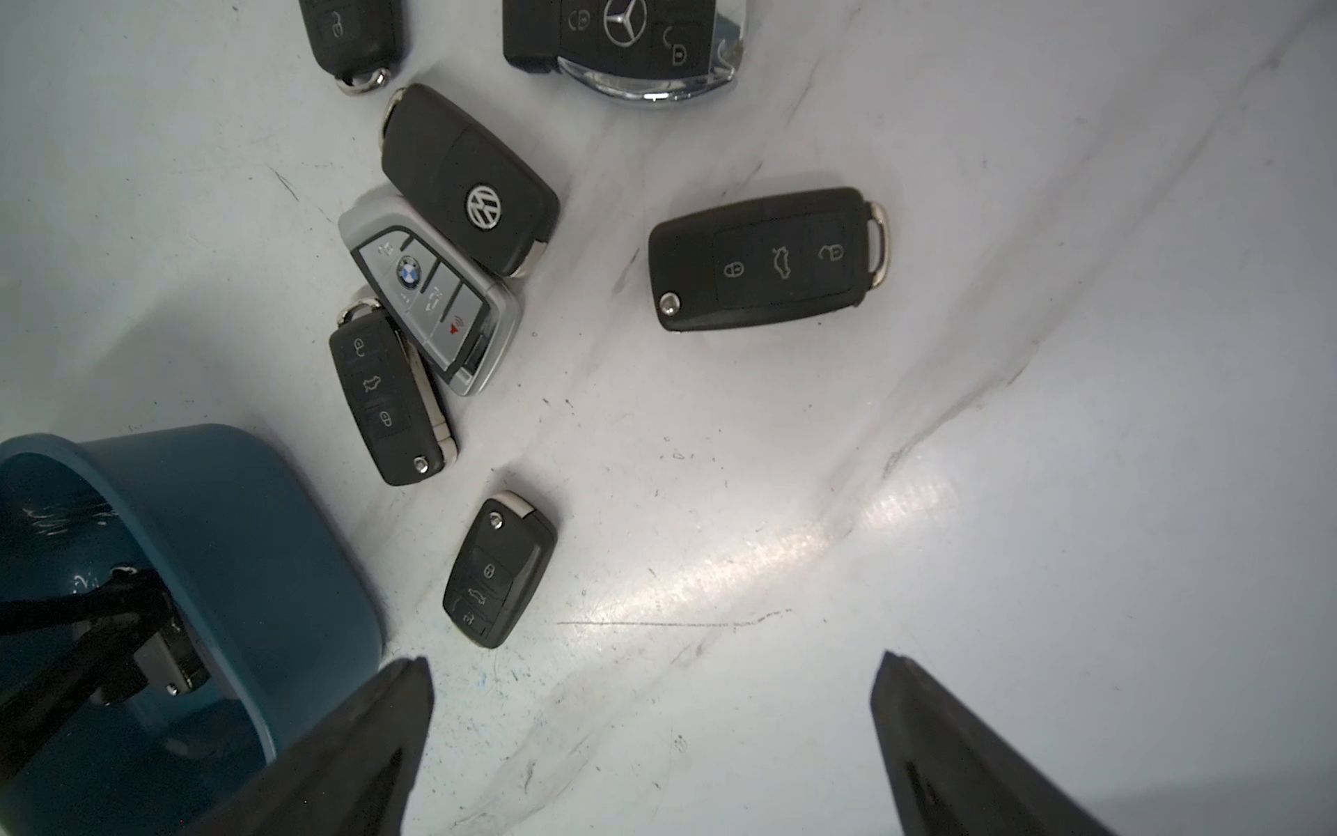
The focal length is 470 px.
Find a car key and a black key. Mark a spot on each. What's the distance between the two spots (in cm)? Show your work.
Car key: at (759, 262), depth: about 13.5 cm
Black key: at (471, 187), depth: about 15.2 cm
Difference across the image: about 9.4 cm
Depth difference = 15.2 - 13.5 = 1.7 cm
Straight-line distance = sqrt(difference across the image^2 + depth difference^2) = sqrt(9.4^2 + 1.7^2) = 9.6 cm
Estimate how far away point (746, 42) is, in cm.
13.9
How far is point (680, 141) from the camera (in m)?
0.15
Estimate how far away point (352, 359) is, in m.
0.18
